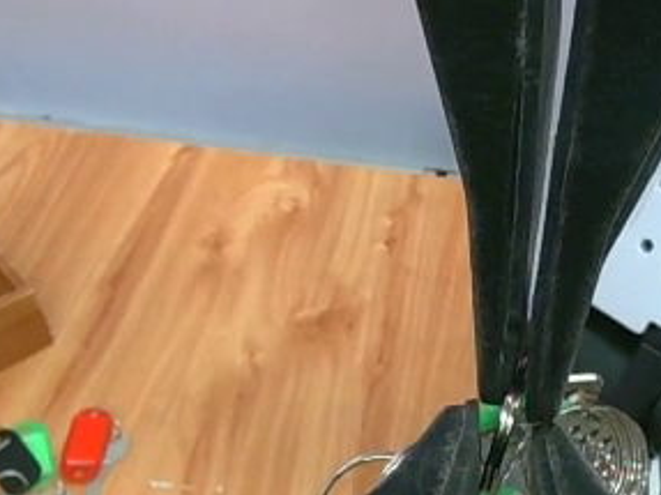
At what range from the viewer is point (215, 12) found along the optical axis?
0.723 metres

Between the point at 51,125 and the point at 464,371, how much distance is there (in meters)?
0.444

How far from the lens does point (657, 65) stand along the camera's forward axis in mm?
103

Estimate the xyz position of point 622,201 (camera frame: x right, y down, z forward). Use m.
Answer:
(0.038, -0.006, 0.115)

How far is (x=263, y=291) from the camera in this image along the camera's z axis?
2.046 feet

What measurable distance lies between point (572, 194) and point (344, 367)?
1.528 feet

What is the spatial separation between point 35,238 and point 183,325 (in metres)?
0.134

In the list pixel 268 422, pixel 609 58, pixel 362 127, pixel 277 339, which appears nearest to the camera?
pixel 609 58

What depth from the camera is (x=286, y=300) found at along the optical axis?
0.616 metres

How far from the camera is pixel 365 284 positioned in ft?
2.047

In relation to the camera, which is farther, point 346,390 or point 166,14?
point 166,14

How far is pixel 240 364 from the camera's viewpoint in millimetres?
579

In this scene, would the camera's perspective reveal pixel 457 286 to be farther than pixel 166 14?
No

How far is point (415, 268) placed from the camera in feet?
2.078

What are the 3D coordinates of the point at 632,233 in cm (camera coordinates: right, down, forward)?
(13.5, -0.7, 39.0)

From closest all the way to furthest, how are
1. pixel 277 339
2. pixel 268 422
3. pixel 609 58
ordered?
pixel 609 58 → pixel 268 422 → pixel 277 339

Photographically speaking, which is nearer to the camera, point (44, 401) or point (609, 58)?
point (609, 58)

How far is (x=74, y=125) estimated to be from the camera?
82.9cm

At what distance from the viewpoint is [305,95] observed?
756mm

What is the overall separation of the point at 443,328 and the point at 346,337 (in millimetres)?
64

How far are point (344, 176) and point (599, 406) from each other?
1.134 ft

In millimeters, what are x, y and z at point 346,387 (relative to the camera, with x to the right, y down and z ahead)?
(11, 87, 562)

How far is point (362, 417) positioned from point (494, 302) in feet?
1.396
